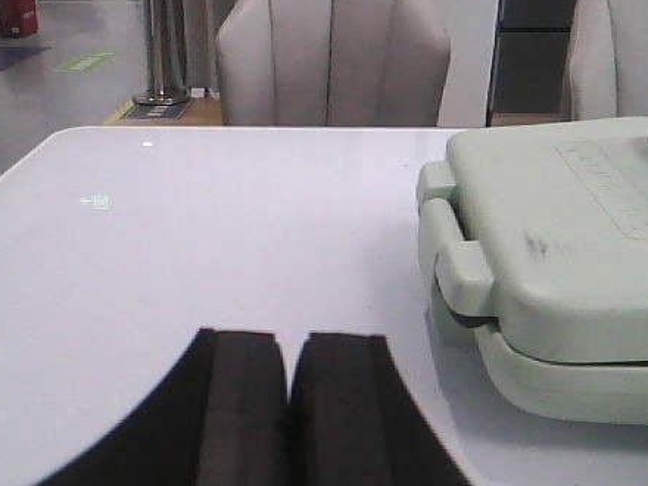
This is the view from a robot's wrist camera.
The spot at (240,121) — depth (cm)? Roughly 155.3 cm.
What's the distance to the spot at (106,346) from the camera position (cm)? 46.6 cm, roughly.
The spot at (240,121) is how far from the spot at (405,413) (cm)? I get 149.9 cm.
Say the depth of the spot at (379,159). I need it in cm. 81.1 cm from the camera.
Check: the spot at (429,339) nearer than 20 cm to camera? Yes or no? no
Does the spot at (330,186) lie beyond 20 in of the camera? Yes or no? yes
